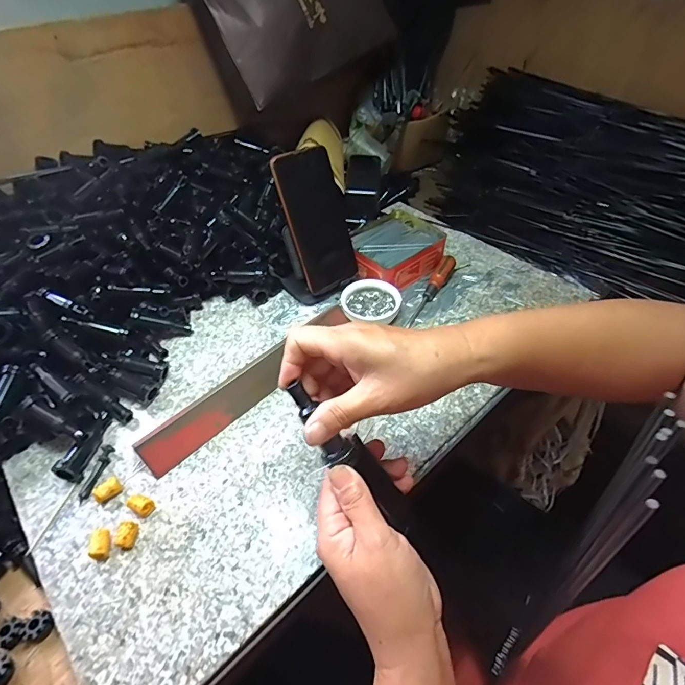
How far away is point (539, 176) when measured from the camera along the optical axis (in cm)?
66.1

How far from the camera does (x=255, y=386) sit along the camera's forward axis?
446 millimetres

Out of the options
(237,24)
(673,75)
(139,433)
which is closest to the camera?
(139,433)

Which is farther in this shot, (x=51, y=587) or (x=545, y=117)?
(x=545, y=117)

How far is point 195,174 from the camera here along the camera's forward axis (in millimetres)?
611

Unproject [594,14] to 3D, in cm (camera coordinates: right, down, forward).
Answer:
(40.6, -52.8, 63.1)

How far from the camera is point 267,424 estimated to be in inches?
16.50

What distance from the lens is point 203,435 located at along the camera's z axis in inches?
16.08

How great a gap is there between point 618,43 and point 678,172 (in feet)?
0.844

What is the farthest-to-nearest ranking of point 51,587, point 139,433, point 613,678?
point 139,433 → point 51,587 → point 613,678

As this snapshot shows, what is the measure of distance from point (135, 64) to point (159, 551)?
0.631 metres

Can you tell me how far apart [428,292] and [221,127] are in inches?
18.50

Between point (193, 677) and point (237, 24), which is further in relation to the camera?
point (237, 24)

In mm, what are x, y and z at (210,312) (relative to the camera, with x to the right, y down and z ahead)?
(-173, -39, 539)

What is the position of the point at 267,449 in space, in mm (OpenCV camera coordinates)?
(-71, 103, 401)

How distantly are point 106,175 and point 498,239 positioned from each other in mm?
571

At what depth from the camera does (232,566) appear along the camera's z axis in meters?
0.332

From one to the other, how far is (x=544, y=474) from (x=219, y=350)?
0.813 m

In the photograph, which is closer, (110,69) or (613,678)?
(613,678)

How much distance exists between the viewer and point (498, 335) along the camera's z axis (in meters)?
0.278

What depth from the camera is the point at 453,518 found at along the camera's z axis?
0.502 m

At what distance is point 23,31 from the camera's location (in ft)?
1.583

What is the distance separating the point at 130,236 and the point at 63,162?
0.185m
